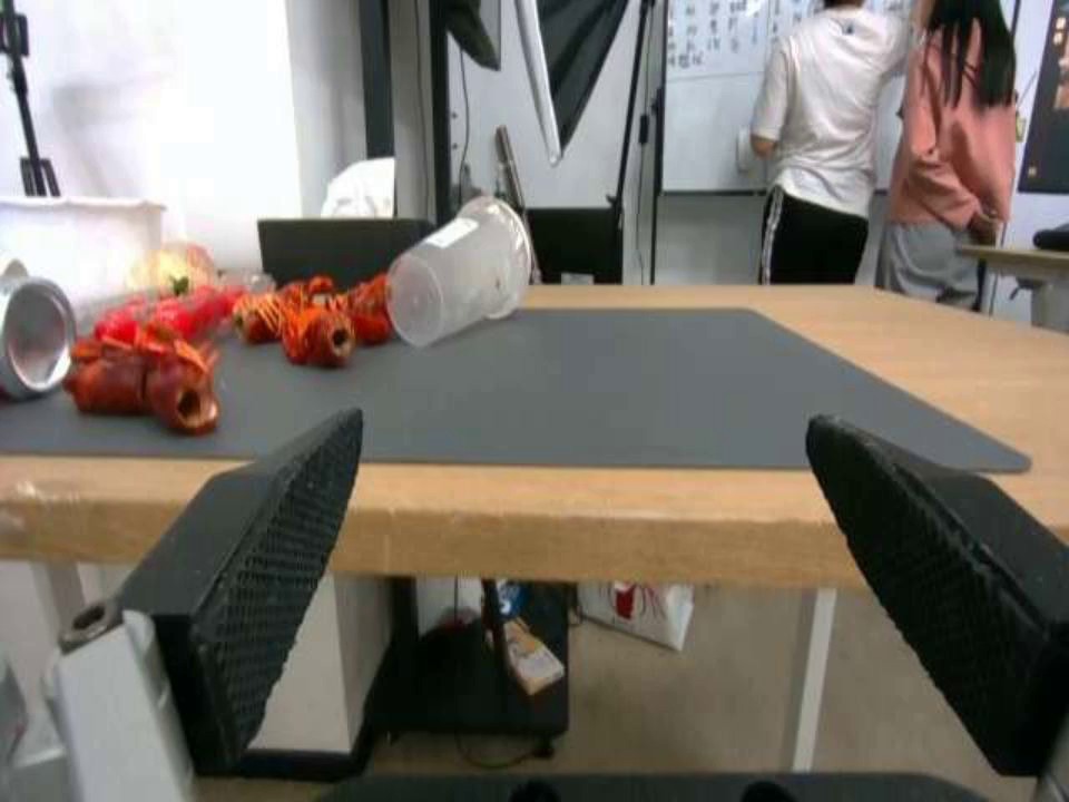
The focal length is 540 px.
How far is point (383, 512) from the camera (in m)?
0.188
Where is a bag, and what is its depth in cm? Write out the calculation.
Location: (647, 610)
Edge pixels: (583, 614), (690, 617)
Size in the image = √((690 - 583)² + (617 - 614)²) = 107 px
Actual size ≈ 27.4 cm
Depth = focal length · actual size / size in the image = 540 · 27.4 / 107 = 138.3 cm
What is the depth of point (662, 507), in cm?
18.5
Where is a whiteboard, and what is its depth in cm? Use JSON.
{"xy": [718, 40], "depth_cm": 228.4}
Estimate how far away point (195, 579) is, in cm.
6.7
